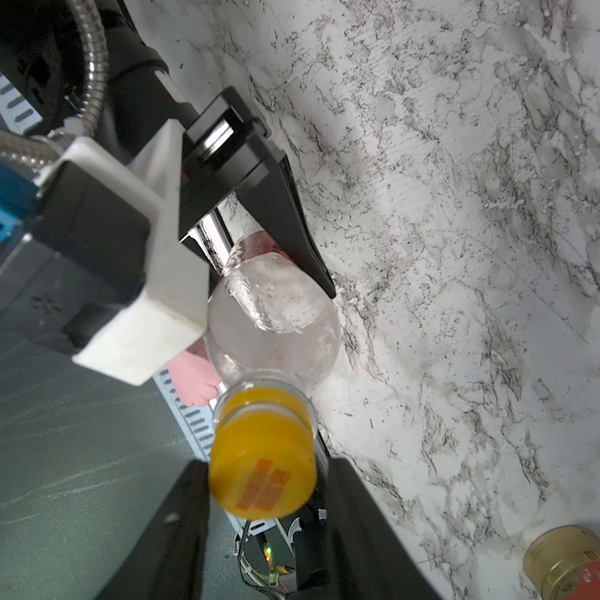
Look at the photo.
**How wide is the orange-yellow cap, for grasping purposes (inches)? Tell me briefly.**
Close to 1.0 in.

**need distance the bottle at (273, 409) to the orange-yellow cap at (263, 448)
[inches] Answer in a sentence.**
I'd say 0.4 in.

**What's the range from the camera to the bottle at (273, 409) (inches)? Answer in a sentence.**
Its depth is about 3.4 in.

